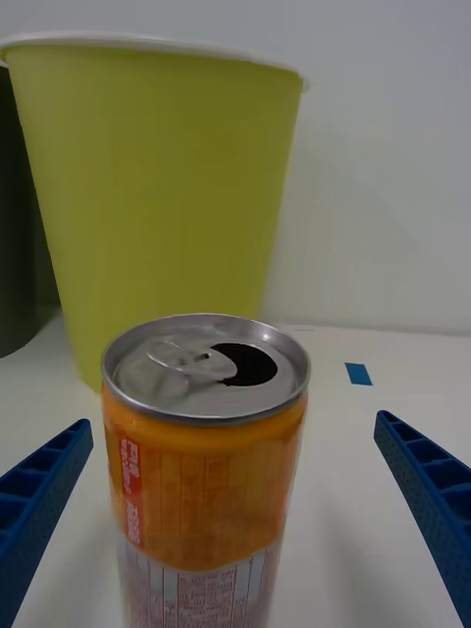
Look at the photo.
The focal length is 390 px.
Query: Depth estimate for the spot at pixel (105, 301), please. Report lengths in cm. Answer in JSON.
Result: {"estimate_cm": 25.7}
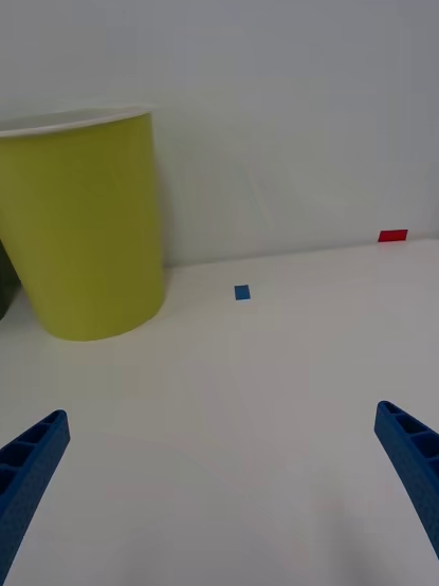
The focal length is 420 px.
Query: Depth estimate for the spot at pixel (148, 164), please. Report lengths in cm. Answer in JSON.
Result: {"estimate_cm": 43.9}
